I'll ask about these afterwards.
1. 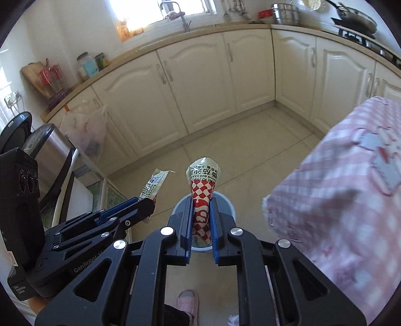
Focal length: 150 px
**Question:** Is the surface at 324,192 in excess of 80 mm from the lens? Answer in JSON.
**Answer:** {"result": true}

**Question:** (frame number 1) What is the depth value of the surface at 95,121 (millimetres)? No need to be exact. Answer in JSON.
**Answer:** {"result_mm": 719}

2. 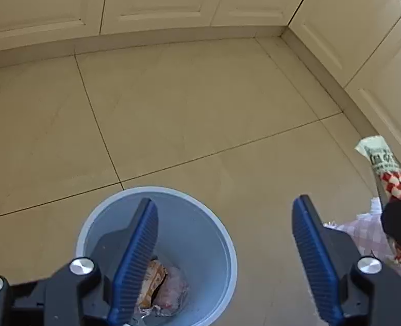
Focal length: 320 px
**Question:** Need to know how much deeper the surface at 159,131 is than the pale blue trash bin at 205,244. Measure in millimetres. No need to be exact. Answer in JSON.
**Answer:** {"result_mm": 358}

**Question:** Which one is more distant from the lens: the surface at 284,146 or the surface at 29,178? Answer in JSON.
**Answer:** {"result": "surface at 284,146"}

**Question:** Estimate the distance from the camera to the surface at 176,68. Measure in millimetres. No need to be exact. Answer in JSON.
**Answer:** {"result_mm": 1077}

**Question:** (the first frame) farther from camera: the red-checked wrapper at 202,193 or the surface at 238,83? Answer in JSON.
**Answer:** {"result": "surface at 238,83"}

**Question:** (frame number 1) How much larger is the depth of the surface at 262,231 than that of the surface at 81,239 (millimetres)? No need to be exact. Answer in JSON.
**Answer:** {"result_mm": 605}

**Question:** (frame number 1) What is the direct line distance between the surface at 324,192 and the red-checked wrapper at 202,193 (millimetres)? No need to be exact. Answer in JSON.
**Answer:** {"result_mm": 143}

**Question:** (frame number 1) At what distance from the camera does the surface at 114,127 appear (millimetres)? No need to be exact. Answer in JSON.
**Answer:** {"result_mm": 906}

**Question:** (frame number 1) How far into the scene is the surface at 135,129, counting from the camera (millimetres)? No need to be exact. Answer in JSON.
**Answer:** {"result_mm": 976}

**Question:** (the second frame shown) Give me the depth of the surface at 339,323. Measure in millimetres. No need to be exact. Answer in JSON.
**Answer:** {"result_mm": 67}

